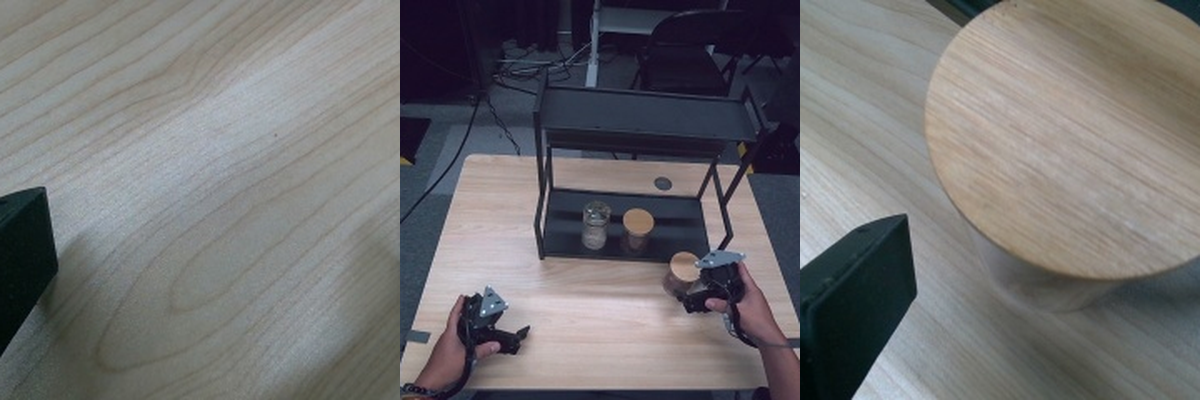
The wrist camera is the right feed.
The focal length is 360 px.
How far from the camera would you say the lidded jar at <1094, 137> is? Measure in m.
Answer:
Maybe 0.067 meters.
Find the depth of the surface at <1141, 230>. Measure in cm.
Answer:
Around 6.0 centimeters.
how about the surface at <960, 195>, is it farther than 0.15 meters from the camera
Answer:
No
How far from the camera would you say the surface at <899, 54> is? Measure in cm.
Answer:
I'd say 18.5 centimeters.
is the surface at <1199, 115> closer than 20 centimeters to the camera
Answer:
Yes
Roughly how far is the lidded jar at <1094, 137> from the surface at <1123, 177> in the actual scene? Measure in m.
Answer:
The distance is about 0.010 meters.
